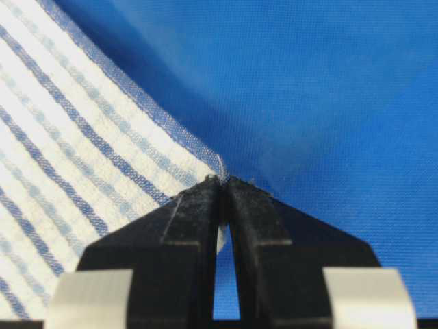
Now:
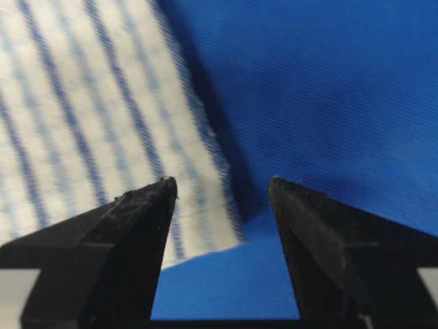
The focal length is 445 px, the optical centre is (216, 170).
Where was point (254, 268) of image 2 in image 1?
out of view
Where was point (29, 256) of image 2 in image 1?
on the gripper
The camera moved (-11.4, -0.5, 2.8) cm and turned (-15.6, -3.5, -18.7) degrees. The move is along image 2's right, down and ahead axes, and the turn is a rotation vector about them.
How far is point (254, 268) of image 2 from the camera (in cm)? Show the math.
In image 1: out of view, so can't triangulate
Depth ~ 18.9 cm
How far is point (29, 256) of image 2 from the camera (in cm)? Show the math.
In image 1: it moves with the camera, so can't triangulate
Depth ~ 8.3 cm
